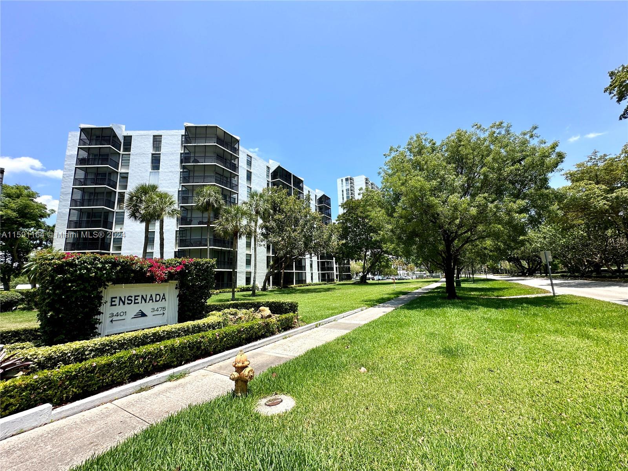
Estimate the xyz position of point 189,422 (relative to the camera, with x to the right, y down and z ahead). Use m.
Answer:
(-1.69, 2.54, 3.39)

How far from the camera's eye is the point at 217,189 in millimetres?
27297

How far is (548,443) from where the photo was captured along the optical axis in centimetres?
273

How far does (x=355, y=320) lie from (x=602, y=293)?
63.4 feet

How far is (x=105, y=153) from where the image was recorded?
111ft

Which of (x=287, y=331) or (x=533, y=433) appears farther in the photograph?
(x=287, y=331)

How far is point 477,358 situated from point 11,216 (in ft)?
141

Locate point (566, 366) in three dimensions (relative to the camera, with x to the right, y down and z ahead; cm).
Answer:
(487, 254, 482)

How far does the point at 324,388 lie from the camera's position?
14.0 feet

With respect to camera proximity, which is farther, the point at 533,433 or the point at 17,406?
the point at 17,406

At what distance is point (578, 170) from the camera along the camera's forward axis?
28.8 metres

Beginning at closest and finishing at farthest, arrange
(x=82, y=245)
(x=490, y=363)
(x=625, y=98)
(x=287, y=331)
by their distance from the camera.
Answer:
(x=490, y=363)
(x=287, y=331)
(x=625, y=98)
(x=82, y=245)

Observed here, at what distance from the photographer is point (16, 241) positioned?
28750 mm

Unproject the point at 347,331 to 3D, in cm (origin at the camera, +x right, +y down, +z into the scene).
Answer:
(115, 334, 864)

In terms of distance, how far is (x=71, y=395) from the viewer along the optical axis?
4.01m

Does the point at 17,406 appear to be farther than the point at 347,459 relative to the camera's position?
Yes

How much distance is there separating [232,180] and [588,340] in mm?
37779

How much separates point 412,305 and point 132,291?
1294 centimetres

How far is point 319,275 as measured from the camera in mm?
59188

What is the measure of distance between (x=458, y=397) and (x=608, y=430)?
154 centimetres

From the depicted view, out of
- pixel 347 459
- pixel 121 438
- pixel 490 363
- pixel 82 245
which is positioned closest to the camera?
pixel 347 459

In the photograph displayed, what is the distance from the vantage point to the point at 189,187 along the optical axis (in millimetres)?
33594

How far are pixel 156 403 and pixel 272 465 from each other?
8.79 feet
